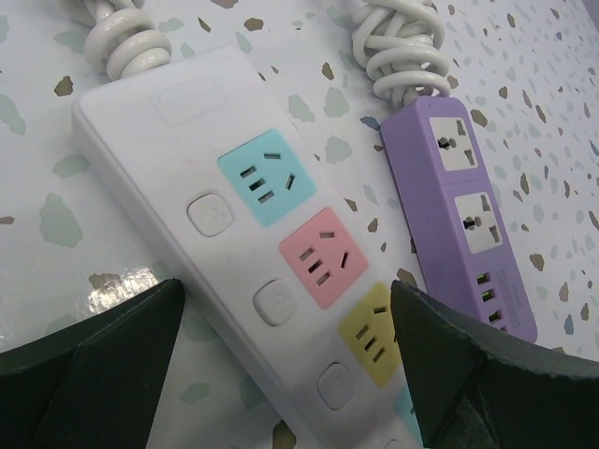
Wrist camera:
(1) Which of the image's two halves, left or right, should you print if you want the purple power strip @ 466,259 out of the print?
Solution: left
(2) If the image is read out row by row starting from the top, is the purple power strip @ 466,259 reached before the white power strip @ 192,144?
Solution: no
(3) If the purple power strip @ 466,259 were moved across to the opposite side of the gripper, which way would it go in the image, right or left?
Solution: left
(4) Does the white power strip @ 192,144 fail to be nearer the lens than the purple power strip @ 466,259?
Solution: no
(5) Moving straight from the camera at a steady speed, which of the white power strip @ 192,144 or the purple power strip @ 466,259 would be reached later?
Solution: the purple power strip
